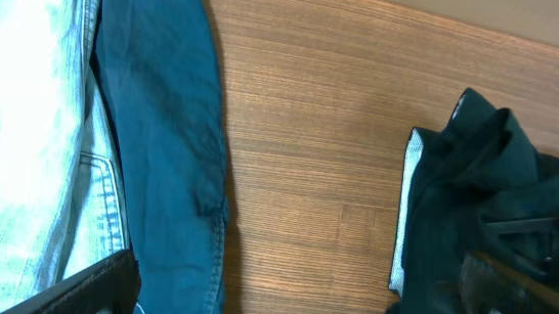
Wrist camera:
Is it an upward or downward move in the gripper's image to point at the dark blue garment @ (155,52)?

up

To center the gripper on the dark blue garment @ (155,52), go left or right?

left

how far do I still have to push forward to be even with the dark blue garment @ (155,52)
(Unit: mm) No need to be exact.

269 millimeters

